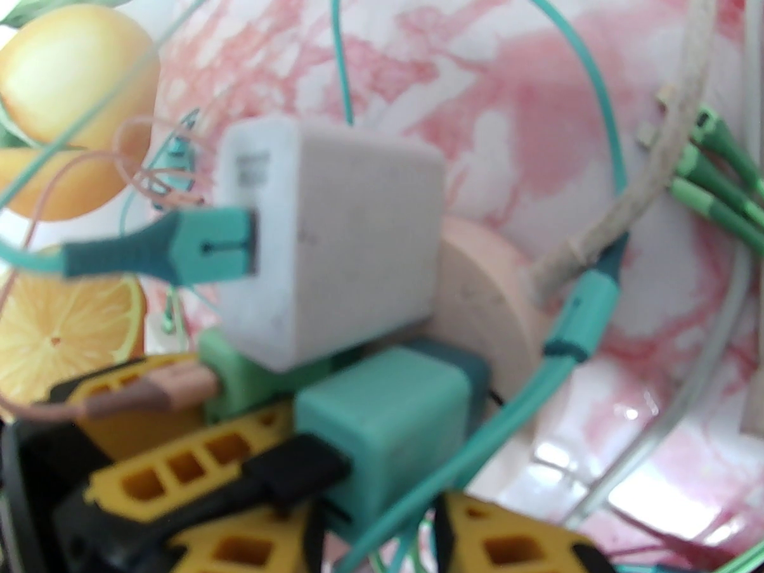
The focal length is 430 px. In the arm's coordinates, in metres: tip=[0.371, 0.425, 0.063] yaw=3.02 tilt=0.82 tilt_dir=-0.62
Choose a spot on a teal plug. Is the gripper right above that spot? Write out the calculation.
Teal plug: pixel (381, 418)
Spot straight below the gripper: (390, 516)
Offset right in the image ≈ 0.004 m
Offset up in the image ≈ 0.030 m
Image right, in the arm's axes = (cos(yaw), sin(yaw)) = (cos(3.02), sin(3.02)) = (-0.993, 0.121)
Image up, in the arm's axes = (-sin(yaw), cos(yaw)) = (-0.121, -0.993)
Move = offset right * image right + offset up * image up = 0.004 * (-0.993, 0.121) + 0.030 * (-0.121, -0.993) = (-0.008, -0.029) m
New position = tip + move = (0.371, 0.425) + (-0.008, -0.029) = (0.363, 0.396) m
Distance to move = sqrt((-0.008)^2 + (-0.029)^2) = 0.030 m
Lined up (within 0.02 m)? 0.030 >= 0.02, so no
